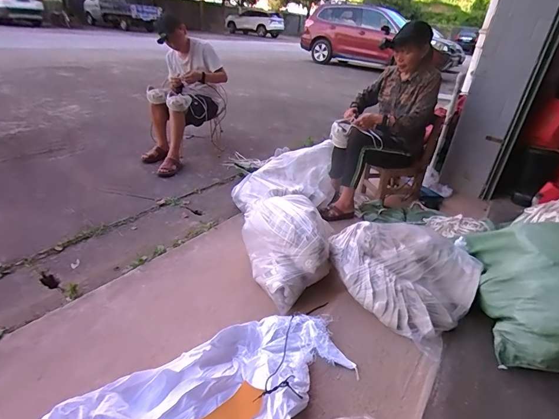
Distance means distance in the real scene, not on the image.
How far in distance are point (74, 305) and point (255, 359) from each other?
722 millimetres

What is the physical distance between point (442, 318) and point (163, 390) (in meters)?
0.93

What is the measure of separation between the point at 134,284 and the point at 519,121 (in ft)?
7.63

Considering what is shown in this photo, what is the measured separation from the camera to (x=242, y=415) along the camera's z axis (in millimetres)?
884

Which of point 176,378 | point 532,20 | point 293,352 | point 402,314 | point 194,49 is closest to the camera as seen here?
point 176,378

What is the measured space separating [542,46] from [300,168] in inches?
58.27

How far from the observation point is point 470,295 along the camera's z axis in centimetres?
125.5

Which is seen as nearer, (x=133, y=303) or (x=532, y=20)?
(x=133, y=303)

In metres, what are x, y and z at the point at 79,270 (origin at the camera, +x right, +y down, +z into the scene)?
(-0.865, 0.264, 1.471)

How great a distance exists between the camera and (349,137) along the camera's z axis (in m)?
1.89

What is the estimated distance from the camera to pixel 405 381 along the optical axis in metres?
1.05

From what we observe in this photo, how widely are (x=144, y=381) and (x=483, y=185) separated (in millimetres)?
2324

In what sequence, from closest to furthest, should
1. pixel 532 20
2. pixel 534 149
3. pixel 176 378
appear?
1. pixel 176 378
2. pixel 532 20
3. pixel 534 149

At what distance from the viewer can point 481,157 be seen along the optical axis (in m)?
2.27

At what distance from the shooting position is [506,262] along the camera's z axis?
3.897 ft

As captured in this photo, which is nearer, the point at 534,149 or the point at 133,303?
the point at 133,303

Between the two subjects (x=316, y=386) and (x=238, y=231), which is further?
(x=238, y=231)

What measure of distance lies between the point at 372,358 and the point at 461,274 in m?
0.50

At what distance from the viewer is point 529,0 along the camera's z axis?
1813mm

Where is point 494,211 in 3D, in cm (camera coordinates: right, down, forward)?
(140.1, 1.3, 220.1)

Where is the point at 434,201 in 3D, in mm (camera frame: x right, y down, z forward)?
(1016, -53, 2217)

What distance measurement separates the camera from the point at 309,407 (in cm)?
93.8

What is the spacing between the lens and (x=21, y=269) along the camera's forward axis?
143.4 cm
